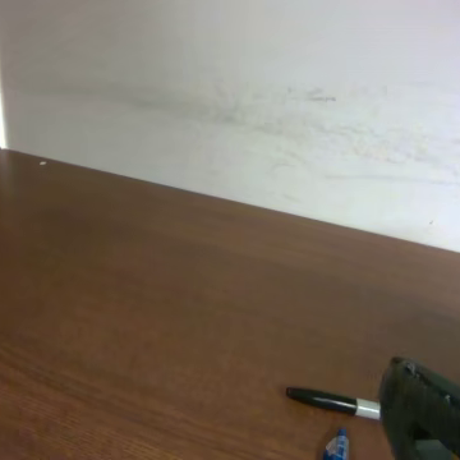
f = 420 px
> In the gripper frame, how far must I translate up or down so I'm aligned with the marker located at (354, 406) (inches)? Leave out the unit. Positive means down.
7.1
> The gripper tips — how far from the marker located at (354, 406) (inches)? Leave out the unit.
10.5
